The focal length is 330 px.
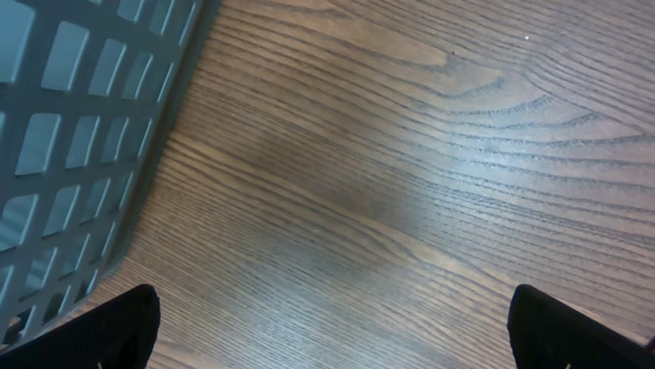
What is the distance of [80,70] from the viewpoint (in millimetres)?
137

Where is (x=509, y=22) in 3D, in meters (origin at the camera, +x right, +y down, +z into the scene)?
(0.117, -0.107, 0.215)

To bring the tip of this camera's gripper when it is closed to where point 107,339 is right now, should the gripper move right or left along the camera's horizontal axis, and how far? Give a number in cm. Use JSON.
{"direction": "left", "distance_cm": 5.1}

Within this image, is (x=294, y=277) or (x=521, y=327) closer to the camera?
(x=521, y=327)

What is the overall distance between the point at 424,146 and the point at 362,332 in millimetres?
147

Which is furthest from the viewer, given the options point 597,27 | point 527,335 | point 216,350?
point 216,350

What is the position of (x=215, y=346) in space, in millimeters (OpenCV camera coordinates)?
(-93, 132, 270)

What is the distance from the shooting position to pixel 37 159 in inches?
5.28

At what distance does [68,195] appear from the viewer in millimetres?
162

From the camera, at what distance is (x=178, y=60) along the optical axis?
210mm

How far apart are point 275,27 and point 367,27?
65 mm

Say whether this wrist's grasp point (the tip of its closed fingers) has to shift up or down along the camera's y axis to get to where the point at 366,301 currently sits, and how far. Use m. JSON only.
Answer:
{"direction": "down", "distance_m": 0.054}

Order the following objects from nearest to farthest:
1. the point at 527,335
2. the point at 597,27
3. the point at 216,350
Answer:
the point at 527,335
the point at 597,27
the point at 216,350

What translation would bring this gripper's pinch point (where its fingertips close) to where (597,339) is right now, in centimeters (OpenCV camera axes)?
(5.0, -0.5, -3.5)

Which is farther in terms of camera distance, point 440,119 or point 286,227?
point 286,227

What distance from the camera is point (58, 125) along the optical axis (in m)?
0.138

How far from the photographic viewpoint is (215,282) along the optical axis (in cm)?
26.3

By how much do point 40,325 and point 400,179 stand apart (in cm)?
23.2

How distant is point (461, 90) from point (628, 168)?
0.120m

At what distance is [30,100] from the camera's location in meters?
0.120

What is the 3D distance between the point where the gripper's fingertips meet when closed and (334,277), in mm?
159

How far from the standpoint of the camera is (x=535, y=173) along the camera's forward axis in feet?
0.734

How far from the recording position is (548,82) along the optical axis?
21.6 cm

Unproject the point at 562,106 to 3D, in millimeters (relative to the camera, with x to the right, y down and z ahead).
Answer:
(153, -52, 217)

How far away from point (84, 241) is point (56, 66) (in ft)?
0.361

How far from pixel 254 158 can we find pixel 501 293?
0.670 ft

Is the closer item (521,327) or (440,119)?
(521,327)
